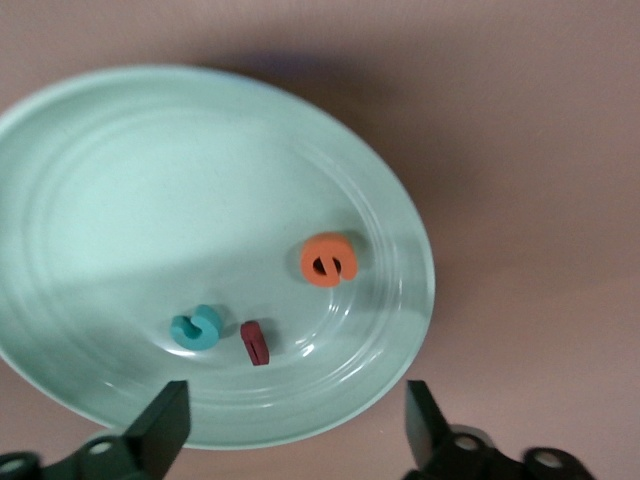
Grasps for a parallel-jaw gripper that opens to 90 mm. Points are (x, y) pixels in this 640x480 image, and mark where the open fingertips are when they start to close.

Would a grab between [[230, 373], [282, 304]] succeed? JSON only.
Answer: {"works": false, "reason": "slips"}

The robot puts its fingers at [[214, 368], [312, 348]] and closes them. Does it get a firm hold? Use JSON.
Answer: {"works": false, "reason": "blocked"}

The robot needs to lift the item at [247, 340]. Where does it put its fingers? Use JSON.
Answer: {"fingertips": [[205, 352], [305, 328]]}

